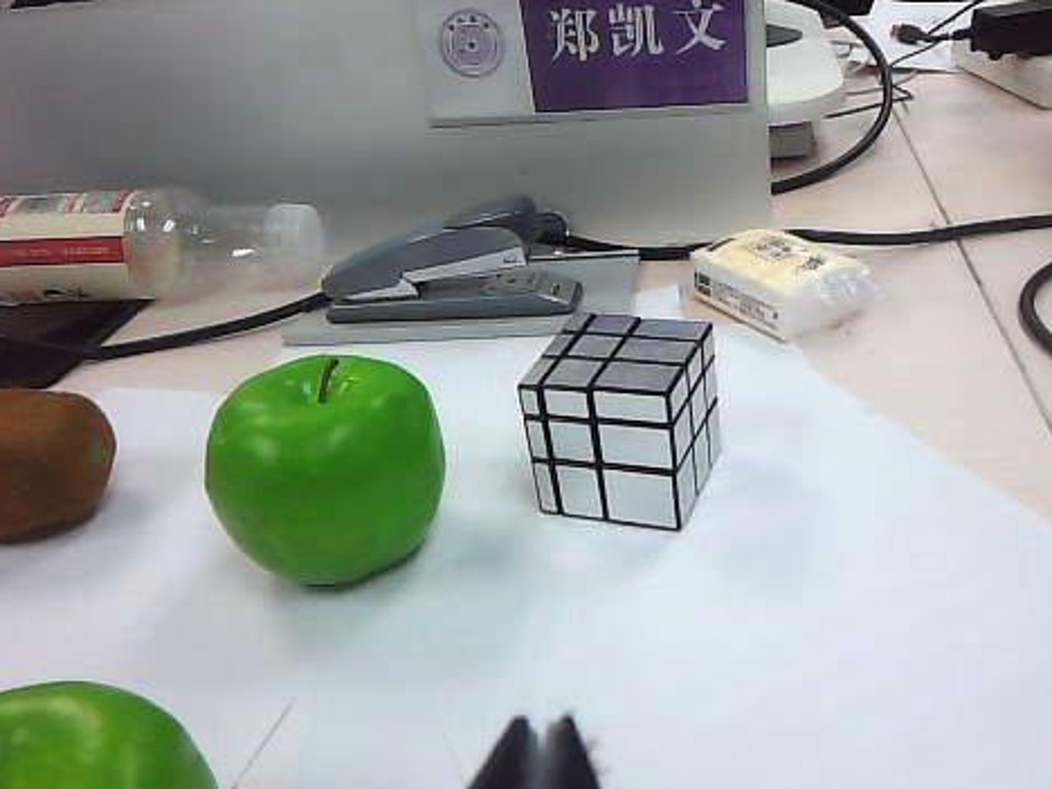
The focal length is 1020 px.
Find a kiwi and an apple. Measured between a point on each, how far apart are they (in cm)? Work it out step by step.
Kiwi: at (16, 461), depth ≈ 38.3 cm
Apple: at (324, 448), depth ≈ 33.8 cm
Offset in the image plane ≈ 12.9 cm
Depth offset = 38.3 - 33.8 = 4.5 cm
Total distance = √(offset in the image plane² + depth offset²) = √(12.9² + 4.5²) = 13.7 cm
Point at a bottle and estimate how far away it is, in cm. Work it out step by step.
Position in the image: (79, 246)
Opposite edges: (133, 189), (136, 297)
Size in pixels = √((136 - 133)² + (297 - 189)²) = 108 px
True size ≈ 6.1 cm
Depth = focal length · true size / size in pixels = 1020 · 6.1 / 108 = 57.6 cm
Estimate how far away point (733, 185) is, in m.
0.580
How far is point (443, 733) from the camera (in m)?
0.297
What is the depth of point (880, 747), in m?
0.277
